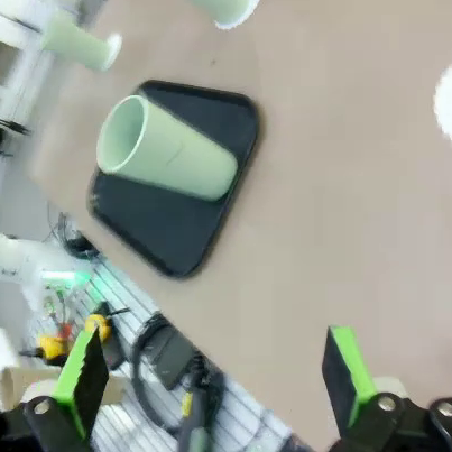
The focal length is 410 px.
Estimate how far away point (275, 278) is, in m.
0.440
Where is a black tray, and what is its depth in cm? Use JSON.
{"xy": [171, 228], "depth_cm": 57.3}
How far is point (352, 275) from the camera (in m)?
0.378
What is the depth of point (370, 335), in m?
0.351
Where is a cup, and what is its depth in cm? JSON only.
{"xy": [146, 145], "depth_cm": 39.8}
